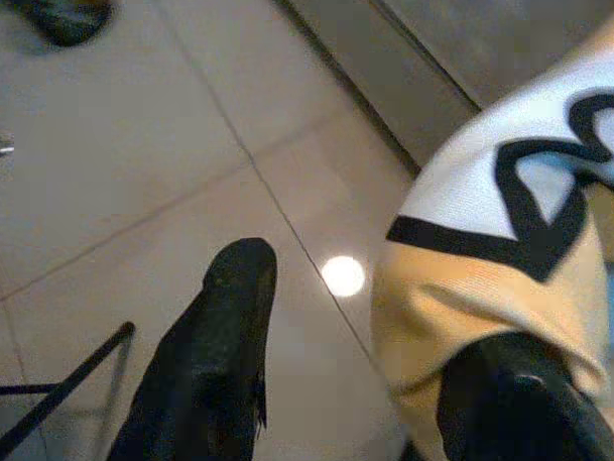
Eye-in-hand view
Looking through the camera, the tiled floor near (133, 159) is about 85.5 centimeters away.
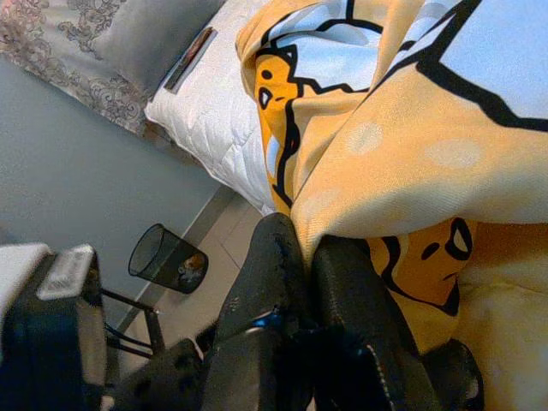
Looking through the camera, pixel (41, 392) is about 9.2 centimeters away.
